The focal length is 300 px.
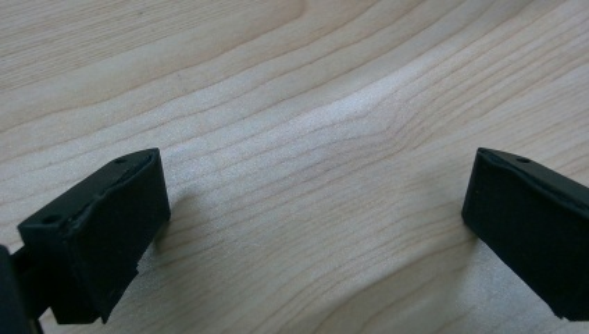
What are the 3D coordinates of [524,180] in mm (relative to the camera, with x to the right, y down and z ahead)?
(52, 3, 68)

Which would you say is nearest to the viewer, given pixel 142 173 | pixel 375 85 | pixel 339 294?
pixel 142 173

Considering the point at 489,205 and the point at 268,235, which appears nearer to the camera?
the point at 489,205

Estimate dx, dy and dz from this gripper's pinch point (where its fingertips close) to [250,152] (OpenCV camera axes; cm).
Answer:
(-2.0, -0.1, 0.0)

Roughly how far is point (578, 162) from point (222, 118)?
0.130 m

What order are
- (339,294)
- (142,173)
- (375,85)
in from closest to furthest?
(142,173)
(339,294)
(375,85)

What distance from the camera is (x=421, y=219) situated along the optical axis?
0.102m

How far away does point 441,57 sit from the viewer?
12.3cm

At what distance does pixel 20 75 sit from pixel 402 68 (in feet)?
0.490

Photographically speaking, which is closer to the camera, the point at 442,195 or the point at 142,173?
the point at 142,173

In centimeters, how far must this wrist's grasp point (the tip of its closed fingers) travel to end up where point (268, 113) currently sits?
2.2

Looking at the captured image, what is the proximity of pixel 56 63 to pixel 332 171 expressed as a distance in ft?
0.381

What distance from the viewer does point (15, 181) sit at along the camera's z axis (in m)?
0.102

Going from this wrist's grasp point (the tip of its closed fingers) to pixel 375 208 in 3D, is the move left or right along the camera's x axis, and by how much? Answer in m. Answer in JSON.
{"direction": "right", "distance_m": 0.023}

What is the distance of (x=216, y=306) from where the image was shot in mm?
92

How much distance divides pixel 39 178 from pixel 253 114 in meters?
0.076

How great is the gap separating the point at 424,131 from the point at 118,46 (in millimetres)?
125

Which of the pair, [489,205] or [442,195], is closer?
[489,205]

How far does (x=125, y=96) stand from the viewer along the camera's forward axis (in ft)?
0.373

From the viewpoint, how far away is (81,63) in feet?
0.388

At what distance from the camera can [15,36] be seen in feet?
0.399

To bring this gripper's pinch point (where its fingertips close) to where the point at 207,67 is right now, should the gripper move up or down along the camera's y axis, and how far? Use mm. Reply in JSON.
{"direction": "up", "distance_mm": 35}

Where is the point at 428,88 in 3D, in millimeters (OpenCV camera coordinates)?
(53, -31, 118)

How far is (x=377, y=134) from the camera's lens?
11.1cm

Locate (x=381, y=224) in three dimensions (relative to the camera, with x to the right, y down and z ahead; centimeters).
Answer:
(2.9, 1.9, 10.1)

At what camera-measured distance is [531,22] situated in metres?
0.131

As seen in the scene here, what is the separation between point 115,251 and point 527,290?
0.374 feet
